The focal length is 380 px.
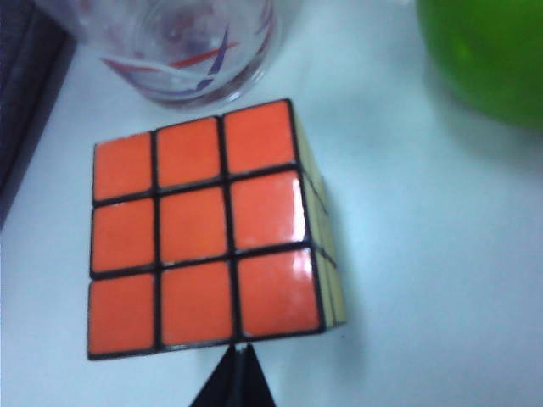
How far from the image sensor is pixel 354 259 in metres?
0.146

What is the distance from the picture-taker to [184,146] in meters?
0.104

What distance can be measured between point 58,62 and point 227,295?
0.181 meters

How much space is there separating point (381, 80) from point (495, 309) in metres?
0.097

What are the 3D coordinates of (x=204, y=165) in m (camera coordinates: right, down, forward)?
(-0.019, -0.010, 0.101)

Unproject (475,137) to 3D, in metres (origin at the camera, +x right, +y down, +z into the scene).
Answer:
(0.075, -0.024, 0.147)

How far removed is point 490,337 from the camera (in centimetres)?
12.8

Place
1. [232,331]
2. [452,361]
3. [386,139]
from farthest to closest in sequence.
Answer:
[386,139] > [452,361] > [232,331]

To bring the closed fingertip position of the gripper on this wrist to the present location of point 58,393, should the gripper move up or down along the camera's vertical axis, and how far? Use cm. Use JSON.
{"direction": "down", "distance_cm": 4.2}

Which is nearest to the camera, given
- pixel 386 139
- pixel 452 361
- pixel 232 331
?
pixel 232 331

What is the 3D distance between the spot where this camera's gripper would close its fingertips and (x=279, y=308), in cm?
1.9

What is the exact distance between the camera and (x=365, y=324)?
0.454ft

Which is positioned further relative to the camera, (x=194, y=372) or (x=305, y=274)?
(x=194, y=372)

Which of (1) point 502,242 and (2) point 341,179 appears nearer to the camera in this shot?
(1) point 502,242

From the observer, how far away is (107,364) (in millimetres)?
158

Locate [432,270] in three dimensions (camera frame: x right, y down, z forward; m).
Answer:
(0.056, 0.024, 0.138)

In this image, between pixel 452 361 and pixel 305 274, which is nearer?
pixel 305 274

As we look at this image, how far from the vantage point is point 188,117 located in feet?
0.596

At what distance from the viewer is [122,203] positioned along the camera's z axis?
10.3 centimetres

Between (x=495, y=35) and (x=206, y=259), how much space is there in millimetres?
94

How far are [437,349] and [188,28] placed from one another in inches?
5.39

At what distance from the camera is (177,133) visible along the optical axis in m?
0.105

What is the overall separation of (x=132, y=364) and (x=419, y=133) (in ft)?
0.480

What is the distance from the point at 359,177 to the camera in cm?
15.4

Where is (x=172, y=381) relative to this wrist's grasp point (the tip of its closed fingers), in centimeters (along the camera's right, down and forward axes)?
(-3.1, 3.2, 5.4)

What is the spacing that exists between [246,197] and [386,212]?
0.071 m

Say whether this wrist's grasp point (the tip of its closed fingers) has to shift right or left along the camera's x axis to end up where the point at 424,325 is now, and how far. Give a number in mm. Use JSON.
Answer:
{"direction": "right", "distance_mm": 60}
